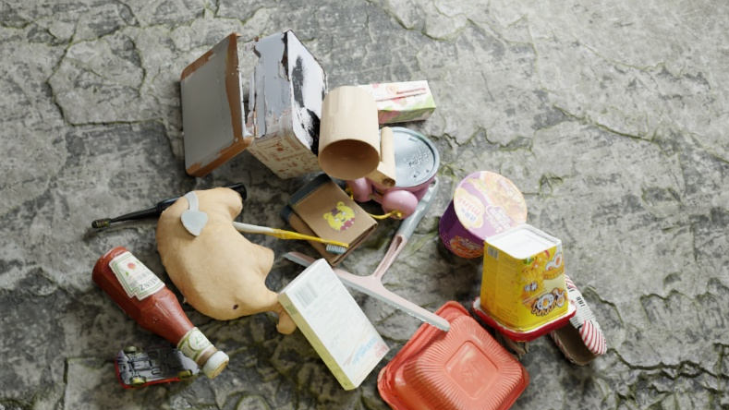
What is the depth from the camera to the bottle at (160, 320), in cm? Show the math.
Edges: (102, 255), (220, 373)
Physical span across the line of sight ≈ 20.7 cm
Apparent span = √((220 − 102)² + (373 − 255)²) = 167 px
Focal length ≈ 850 px
Depth = focal length × physical span ÷ apparent span = 850 × 20.7 ÷ 167 = 105.4 cm
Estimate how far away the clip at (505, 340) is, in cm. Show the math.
Edges: (471, 306), (527, 354)
Physical span across the line of sight ≈ 10.5 cm
Apparent span = √((527 − 471)² + (354 − 306)²) = 74 px
Depth = focal length × physical span ÷ apparent span = 850 × 10.5 ÷ 74 = 120.6 cm
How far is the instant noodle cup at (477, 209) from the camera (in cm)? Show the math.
Edges: (441, 241), (515, 185)
Physical span across the line of sight ≈ 13.6 cm
Apparent span = √((515 − 441)² + (241 − 185)²) = 93 px
Depth = focal length × physical span ÷ apparent span = 850 × 13.6 ÷ 93 = 124.3 cm
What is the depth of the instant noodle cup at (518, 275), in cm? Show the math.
Edges: (524, 224), (524, 341)
Physical span across the line of sight ≈ 15.9 cm
Apparent span = 341 − 224 = 117 px
Depth = focal length × physical span ÷ apparent span = 850 × 15.9 ÷ 117 = 115.5 cm
